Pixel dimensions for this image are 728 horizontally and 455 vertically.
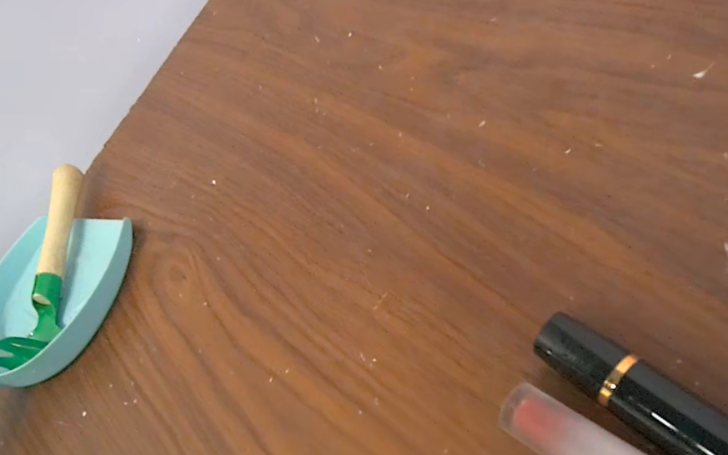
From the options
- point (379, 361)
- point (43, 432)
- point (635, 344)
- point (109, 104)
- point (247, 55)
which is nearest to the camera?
point (635, 344)

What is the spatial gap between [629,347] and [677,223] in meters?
0.051

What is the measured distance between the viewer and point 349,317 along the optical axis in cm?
27.4

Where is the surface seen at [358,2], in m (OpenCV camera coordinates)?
(-0.004, -0.139, 0.412)

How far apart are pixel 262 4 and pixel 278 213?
8.26 inches

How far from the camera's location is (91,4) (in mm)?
488

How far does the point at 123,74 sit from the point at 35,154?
10.1cm

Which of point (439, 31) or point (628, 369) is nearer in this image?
point (628, 369)

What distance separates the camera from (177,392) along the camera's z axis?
303 millimetres

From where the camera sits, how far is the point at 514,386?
0.219m

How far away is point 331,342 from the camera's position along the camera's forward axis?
272 mm

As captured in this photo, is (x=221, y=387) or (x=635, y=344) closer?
(x=635, y=344)

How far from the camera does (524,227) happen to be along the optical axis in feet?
0.839

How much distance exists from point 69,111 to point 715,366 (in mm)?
502

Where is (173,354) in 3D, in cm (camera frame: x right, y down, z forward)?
(-11.1, 7.1, 31.9)

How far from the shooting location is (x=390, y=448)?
8.98 inches

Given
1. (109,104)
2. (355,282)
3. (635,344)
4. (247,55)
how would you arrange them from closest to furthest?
(635,344), (355,282), (247,55), (109,104)

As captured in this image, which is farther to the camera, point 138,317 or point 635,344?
point 138,317

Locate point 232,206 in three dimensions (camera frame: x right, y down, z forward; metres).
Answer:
(-0.084, -0.011, 0.364)

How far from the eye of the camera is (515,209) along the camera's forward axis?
0.863 ft

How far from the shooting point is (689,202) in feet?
0.748

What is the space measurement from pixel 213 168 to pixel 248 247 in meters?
0.083

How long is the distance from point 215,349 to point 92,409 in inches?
3.80
